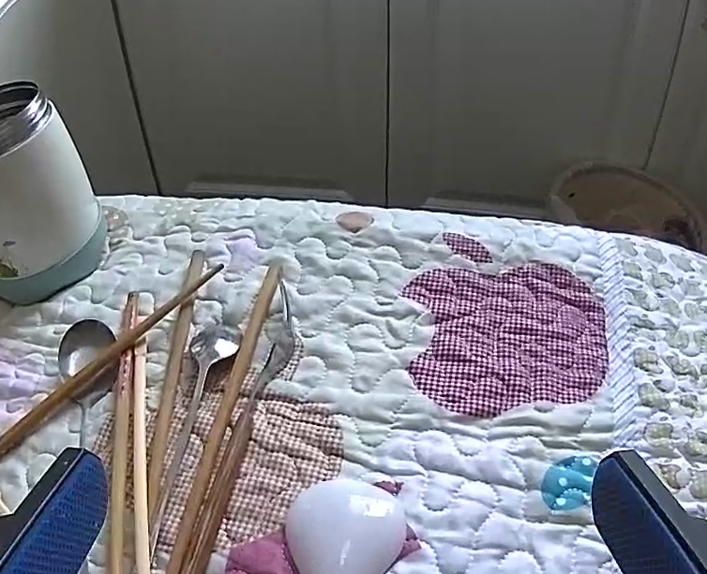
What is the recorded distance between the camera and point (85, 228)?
0.37 meters

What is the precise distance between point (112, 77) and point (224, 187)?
0.32 m

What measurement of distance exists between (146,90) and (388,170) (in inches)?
18.24

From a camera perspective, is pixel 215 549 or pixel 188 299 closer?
pixel 215 549

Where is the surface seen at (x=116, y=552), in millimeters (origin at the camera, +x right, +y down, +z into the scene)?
(-108, 122, 230)

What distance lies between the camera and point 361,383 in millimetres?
310

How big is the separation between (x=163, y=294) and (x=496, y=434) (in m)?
0.22

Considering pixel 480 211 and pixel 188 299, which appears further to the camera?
pixel 480 211

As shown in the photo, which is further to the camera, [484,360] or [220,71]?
[220,71]

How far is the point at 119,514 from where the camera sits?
24.4 centimetres

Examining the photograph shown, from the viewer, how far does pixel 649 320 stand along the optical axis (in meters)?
0.33

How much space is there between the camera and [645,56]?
77.0cm

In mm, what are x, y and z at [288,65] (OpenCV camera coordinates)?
(-105, -363, 893)

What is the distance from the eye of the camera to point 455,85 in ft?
2.87

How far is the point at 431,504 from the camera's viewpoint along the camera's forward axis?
25.7 cm

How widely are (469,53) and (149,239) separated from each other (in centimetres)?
63.2

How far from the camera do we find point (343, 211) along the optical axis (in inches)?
16.05

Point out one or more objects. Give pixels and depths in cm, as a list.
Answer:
- jar (20, 190): 31.0 cm
- woven basket (627, 204): 91.2 cm
- chopsticks (168, 405): 29.3 cm
- white rice spoon (337, 555): 23.5 cm
